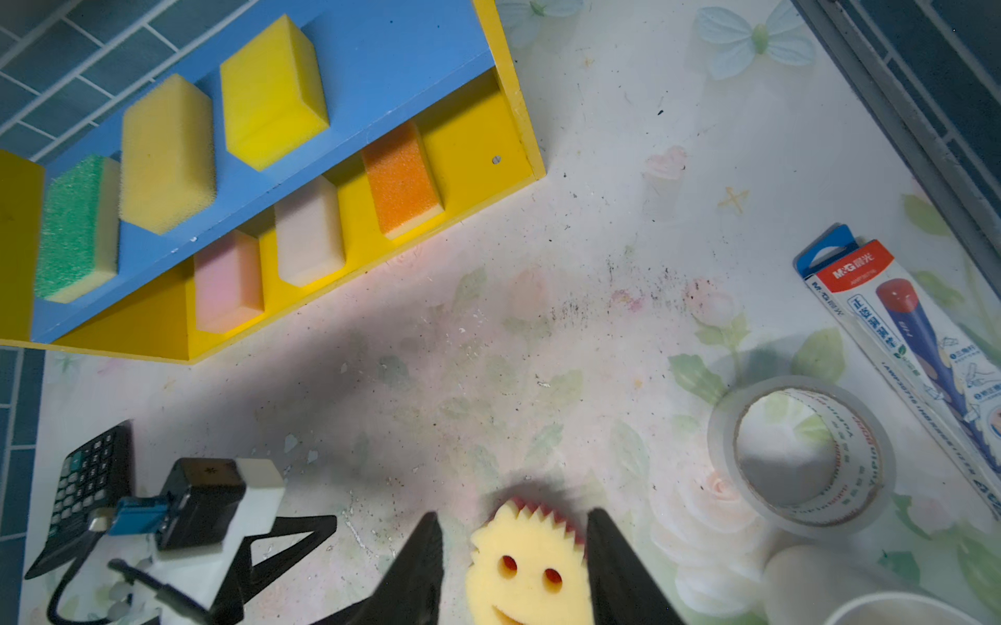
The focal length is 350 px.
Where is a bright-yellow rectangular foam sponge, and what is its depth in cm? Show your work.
Pixel: (272, 89)
Endpoints: (239, 51), (301, 144)
Apparent size = √((301 − 239)² + (144 − 51)²) = 112 px
Physical size ≈ 8.4 cm
Distance = focal length × physical size ÷ apparent size = 350 × 8.4 ÷ 112 = 26.2 cm
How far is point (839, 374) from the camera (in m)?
0.264
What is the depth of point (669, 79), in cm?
34.9
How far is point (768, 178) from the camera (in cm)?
30.6
